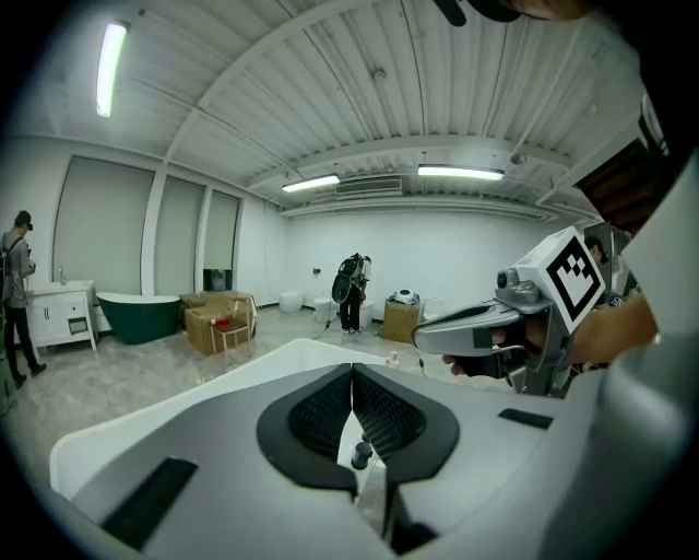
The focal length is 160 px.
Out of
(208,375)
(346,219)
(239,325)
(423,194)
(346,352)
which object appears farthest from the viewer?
(346,219)

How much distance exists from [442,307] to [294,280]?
3.711m

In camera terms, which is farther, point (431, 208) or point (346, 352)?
point (431, 208)

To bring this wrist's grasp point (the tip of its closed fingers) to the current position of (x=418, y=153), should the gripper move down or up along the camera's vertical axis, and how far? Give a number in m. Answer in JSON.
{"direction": "up", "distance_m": 1.901}

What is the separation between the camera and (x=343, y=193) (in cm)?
305.6

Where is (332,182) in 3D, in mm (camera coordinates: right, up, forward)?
(-280, 1634, 2527)

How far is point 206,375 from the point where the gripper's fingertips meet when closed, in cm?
204.5

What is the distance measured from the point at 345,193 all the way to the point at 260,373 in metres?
3.211

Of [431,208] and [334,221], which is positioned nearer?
[431,208]

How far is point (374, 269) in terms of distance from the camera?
3.590m

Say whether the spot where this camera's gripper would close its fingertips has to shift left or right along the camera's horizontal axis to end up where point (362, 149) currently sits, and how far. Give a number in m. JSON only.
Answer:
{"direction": "right", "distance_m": 0.170}

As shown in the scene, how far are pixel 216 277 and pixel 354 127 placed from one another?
3.697m

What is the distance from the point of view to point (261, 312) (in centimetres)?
360.7

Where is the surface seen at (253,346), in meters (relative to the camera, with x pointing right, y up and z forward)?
(-1.341, -0.947, 2.035)

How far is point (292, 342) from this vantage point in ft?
3.624

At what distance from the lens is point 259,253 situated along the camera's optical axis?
3.754 metres

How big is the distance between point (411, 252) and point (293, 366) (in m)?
3.030

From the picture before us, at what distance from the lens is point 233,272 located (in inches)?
130.06

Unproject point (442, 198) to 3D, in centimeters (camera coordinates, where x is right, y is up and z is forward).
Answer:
(171.5, 147.7, 260.0)

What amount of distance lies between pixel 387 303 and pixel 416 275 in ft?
3.437

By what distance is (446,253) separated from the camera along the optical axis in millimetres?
3001

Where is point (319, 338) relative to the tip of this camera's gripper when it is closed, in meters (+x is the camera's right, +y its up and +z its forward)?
(-0.503, -0.937, 2.510)

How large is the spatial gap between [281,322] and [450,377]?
3.024 m

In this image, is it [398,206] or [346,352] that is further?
[398,206]

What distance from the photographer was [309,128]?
1.670 meters

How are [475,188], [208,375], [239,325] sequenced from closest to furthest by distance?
[208,375] < [239,325] < [475,188]

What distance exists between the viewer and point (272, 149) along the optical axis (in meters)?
2.040
